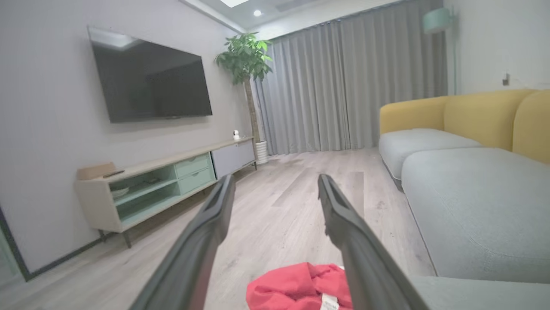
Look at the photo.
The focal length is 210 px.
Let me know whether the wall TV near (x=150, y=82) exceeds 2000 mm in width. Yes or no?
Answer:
no
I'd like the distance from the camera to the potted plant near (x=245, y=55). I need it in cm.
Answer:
293.7 cm
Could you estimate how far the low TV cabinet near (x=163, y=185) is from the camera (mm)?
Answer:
1709 mm
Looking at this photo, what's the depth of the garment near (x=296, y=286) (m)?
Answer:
0.369 m
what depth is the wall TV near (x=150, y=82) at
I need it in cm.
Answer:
188.6 cm
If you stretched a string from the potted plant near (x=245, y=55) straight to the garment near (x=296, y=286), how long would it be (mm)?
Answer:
3139 mm
